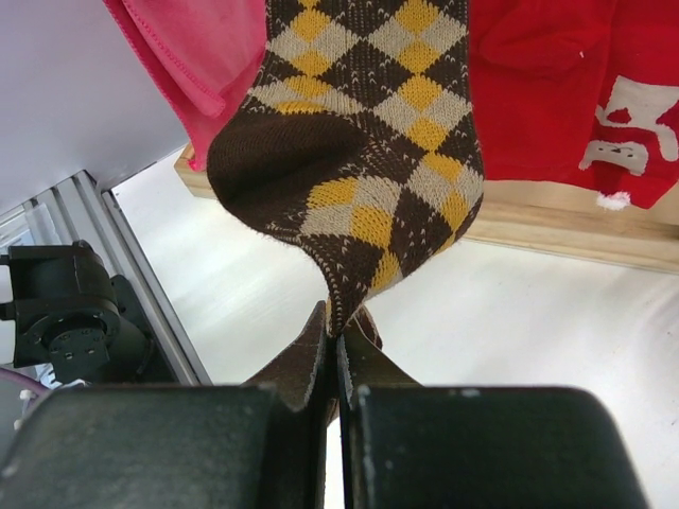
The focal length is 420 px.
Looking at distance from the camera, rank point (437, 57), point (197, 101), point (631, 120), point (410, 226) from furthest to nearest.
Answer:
point (197, 101)
point (631, 120)
point (437, 57)
point (410, 226)

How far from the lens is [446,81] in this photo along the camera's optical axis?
0.143 m

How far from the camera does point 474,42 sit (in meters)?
0.213

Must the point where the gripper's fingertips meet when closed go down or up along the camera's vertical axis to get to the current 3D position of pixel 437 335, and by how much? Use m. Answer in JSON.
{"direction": "down", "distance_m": 0.052}

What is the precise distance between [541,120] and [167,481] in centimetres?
26.0

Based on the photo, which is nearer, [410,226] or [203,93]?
[410,226]

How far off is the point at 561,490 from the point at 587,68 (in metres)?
0.235

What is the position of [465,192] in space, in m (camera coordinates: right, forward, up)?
(0.044, 0.142, 0.022)

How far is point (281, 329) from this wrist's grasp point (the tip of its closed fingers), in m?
0.267

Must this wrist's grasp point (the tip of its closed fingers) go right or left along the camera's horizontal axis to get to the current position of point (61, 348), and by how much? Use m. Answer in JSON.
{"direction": "left", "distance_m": 0.196}

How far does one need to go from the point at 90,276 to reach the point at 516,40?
0.323 metres

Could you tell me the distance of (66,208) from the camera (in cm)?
54.2

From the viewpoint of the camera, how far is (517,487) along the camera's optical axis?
0.096 feet

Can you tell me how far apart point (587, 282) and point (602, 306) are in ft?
0.085

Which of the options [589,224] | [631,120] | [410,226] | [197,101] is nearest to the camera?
[410,226]

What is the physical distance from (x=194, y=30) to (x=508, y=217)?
345 millimetres

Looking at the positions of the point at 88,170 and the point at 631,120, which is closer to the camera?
the point at 631,120

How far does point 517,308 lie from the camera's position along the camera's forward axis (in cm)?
38.1

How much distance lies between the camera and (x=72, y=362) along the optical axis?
1.012ft

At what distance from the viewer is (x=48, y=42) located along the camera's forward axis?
1.510ft

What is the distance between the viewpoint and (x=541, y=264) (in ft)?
1.311

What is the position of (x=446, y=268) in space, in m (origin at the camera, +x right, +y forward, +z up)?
(0.108, 0.413, -0.013)

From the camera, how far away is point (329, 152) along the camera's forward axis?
0.124 meters

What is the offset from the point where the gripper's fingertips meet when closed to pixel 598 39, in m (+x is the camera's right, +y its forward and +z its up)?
(0.125, 0.044, 0.122)

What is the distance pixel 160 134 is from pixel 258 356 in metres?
0.399

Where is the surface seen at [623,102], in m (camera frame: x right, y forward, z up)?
(0.155, 0.222, 0.083)
